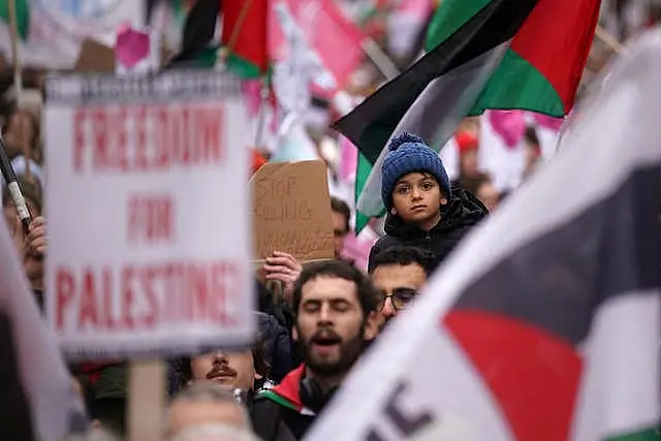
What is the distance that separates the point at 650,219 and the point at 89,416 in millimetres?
2678

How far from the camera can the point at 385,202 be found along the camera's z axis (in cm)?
1408

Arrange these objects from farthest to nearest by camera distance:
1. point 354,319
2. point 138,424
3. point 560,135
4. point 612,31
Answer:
1. point 612,31
2. point 560,135
3. point 354,319
4. point 138,424

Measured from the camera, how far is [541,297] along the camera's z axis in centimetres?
870

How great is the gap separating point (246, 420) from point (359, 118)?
21.8 ft

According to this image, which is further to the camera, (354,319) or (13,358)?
(354,319)

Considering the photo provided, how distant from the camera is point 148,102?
336 inches

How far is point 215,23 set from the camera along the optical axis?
22.5 metres

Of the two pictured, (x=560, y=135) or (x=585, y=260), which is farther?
(x=560, y=135)

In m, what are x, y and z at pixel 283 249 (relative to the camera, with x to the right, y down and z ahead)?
(-0.19, 0.11, 14.32)

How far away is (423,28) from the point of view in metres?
27.7

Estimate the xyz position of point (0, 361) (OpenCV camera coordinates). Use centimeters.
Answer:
(-81, 35, 884)

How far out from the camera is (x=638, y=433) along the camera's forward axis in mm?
8552

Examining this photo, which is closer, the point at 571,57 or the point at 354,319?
the point at 354,319

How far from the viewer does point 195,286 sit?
838cm

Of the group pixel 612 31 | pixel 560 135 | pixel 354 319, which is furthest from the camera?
pixel 612 31

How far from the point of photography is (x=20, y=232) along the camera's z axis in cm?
1435

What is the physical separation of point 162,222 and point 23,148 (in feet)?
34.2

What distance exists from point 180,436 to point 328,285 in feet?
8.36

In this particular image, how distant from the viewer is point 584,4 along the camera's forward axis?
15.6 metres

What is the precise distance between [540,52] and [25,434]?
23.7 feet

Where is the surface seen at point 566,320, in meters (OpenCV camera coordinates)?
(0.57, 0.24, 8.71)

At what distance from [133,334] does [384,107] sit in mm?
7597
